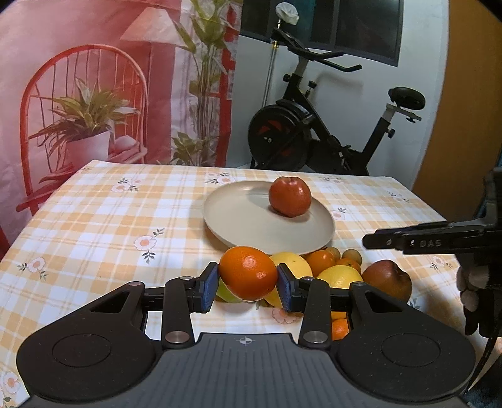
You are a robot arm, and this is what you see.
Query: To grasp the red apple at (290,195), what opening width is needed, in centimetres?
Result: 7.0 centimetres
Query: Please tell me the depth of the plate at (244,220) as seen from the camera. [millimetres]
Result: 355 millimetres
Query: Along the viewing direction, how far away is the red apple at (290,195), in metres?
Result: 0.354 metres
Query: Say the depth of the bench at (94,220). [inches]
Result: 12.3 inches
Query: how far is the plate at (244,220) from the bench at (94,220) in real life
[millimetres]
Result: 238 millimetres
